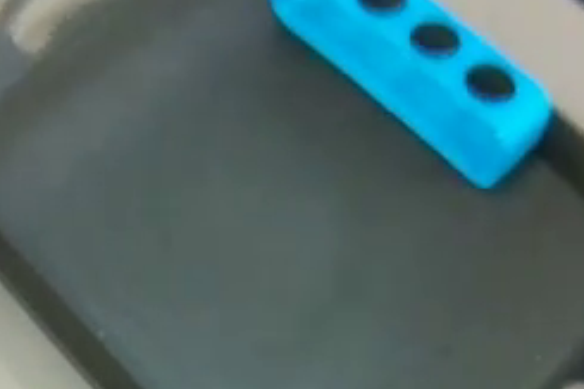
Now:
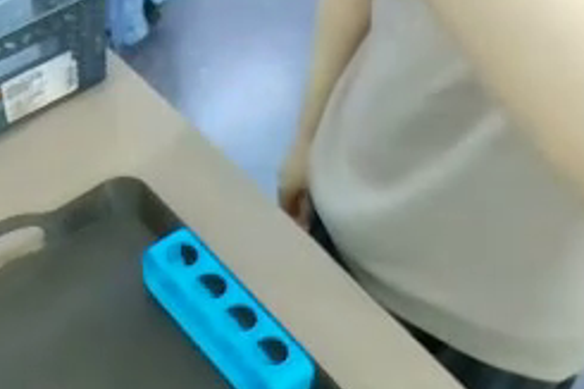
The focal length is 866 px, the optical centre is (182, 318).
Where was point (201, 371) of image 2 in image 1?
[377, 125]
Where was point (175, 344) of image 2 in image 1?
[333, 92]
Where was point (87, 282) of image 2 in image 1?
[189, 23]
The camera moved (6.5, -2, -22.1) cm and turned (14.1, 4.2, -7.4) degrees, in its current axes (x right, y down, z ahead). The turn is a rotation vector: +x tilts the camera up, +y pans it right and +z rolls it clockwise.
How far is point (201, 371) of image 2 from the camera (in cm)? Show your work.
In image 1: (377, 125)
Lens distortion: too large to triangulate
Depth by eye ~ 71.3 cm
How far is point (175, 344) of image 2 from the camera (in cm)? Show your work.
In image 1: (333, 92)
Lens distortion: too large to triangulate
Depth by eye ~ 72.7 cm
